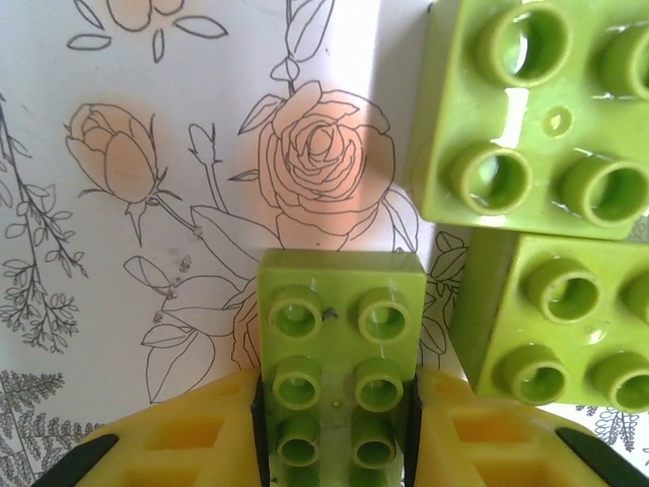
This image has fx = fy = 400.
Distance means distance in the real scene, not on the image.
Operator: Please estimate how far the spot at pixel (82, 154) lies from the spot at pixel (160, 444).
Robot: about 55 mm
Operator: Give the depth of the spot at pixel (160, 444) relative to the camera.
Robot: about 65 mm
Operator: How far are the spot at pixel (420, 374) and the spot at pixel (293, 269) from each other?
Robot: about 37 mm
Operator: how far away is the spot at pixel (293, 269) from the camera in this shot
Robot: about 72 mm
